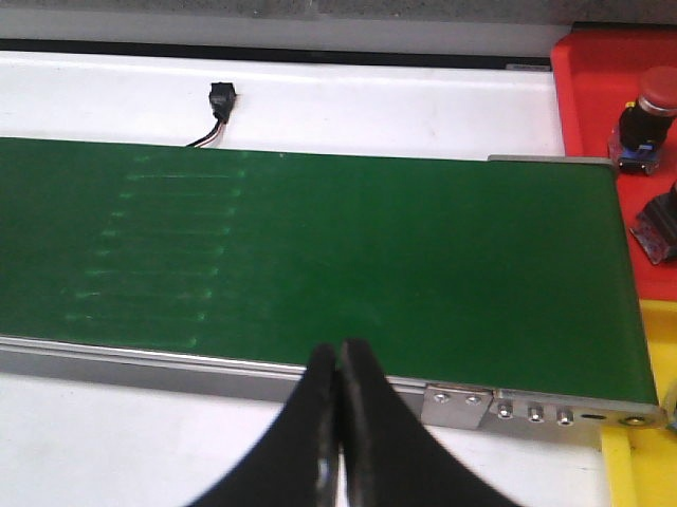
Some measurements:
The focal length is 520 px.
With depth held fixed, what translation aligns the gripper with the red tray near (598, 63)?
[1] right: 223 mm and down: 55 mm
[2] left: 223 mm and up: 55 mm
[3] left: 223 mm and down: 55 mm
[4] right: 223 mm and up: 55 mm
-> [4]
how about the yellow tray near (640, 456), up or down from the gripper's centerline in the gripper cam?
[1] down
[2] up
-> [1]
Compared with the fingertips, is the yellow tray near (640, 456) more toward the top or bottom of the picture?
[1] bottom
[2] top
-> [1]
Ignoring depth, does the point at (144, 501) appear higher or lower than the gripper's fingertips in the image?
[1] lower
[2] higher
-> [1]
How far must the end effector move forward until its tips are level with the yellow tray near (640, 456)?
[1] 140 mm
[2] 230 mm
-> [1]
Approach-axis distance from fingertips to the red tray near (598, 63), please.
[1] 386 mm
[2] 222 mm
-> [1]
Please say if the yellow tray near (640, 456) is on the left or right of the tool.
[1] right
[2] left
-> [1]
